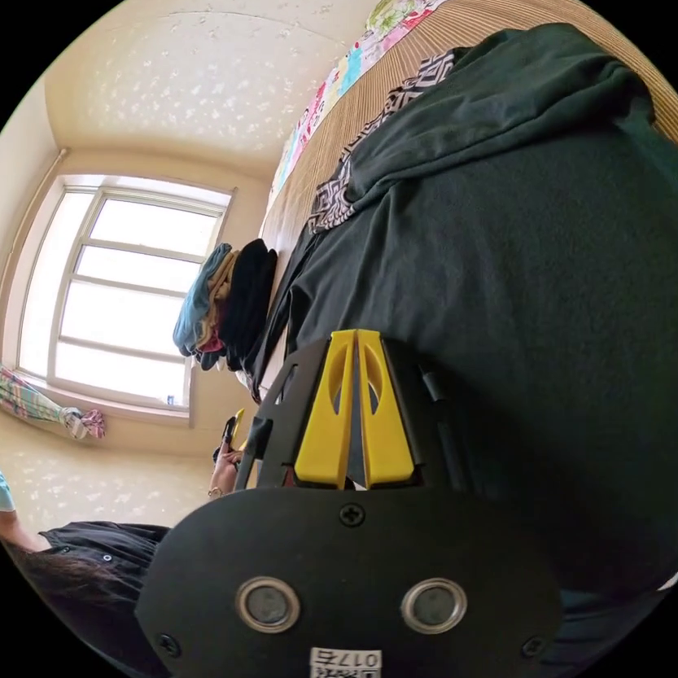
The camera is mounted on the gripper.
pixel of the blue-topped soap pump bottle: Blue-topped soap pump bottle not found.
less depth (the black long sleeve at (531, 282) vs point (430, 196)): The black long sleeve at (531, 282).
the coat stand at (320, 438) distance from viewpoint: No coat stand visible.
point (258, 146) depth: 1447 millimetres.
